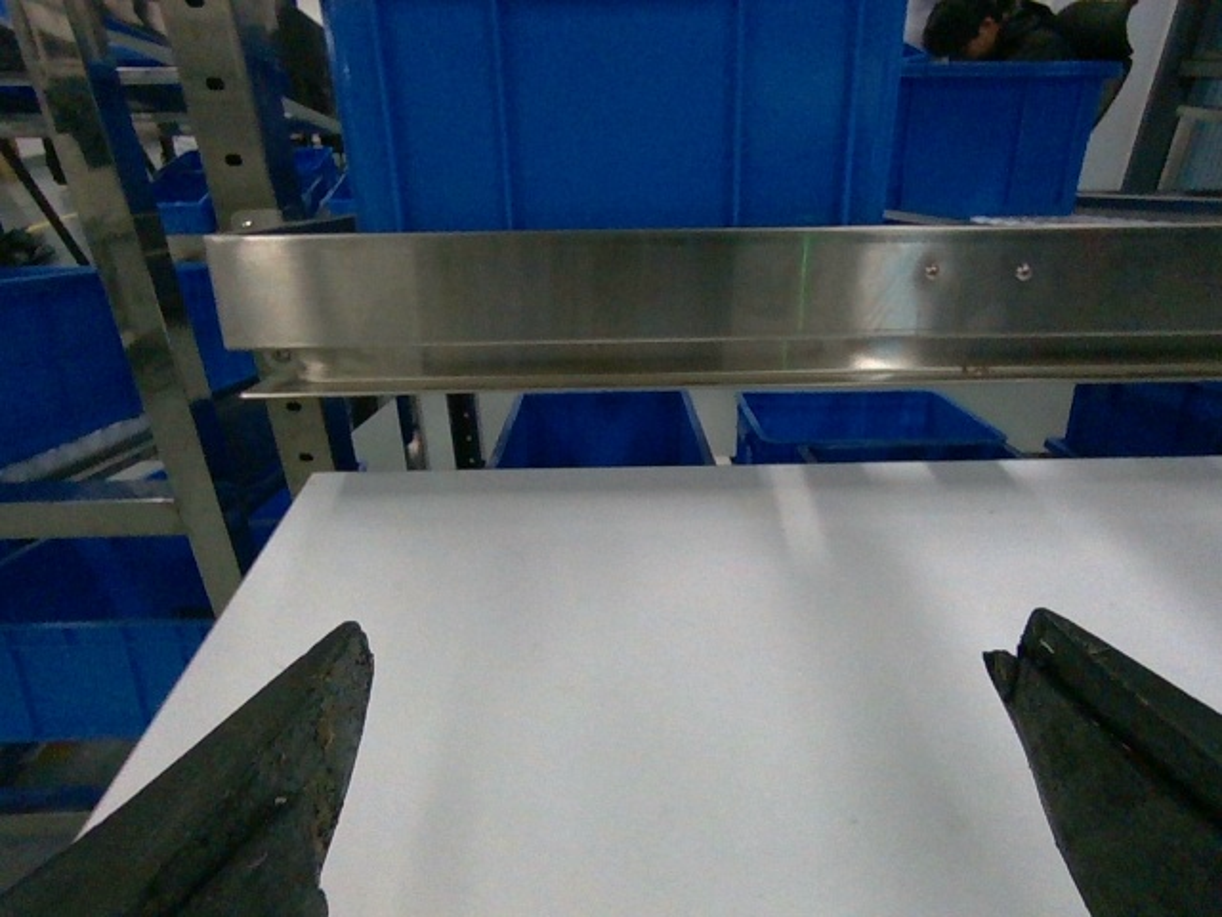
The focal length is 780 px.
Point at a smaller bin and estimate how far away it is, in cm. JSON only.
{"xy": [1142, 419], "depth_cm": 97.8}
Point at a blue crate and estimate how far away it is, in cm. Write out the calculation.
Position in the image: (493, 113)
Opposite edges: (342, 115), (892, 115)
Apparent size = 892 - 342 = 550 px
Actual size ≈ 31.6 cm
Depth = focal length × actual size / apparent size = 780 × 31.6 / 550 = 44.8 cm
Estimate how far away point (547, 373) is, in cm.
48.7
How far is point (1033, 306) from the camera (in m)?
0.483
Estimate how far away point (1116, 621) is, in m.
0.430
